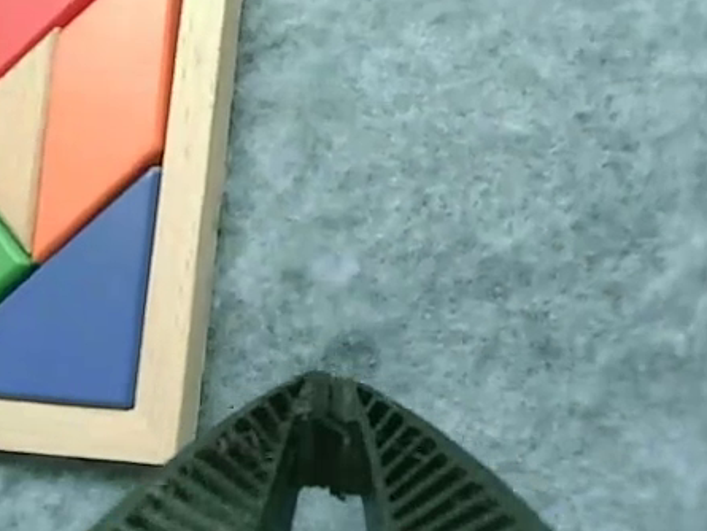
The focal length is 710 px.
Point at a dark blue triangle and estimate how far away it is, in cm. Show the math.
Position in the image: (61, 313)
Edges: (32, 274), (135, 387)
Size in pixels = √((135 - 32)² + (387 - 274)²) = 153 px
Physical size ≈ 3.1 cm
Depth = focal length × physical size / size in pixels = 710 × 3.1 / 153 = 14.4 cm
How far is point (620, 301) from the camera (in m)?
0.13
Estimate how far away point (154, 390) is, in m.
0.13
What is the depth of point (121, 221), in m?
0.14
